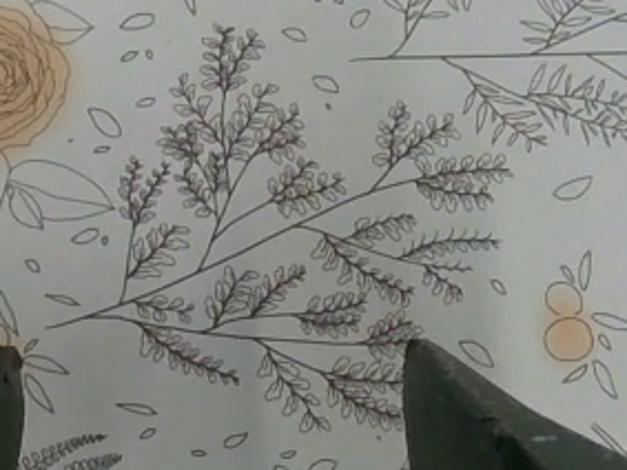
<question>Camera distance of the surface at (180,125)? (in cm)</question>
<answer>21.3 cm</answer>
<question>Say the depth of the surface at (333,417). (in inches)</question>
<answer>8.1 in</answer>
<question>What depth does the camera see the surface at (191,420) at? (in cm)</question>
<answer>19.8 cm</answer>
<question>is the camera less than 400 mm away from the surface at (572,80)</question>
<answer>yes</answer>
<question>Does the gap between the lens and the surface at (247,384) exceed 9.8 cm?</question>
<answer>yes</answer>
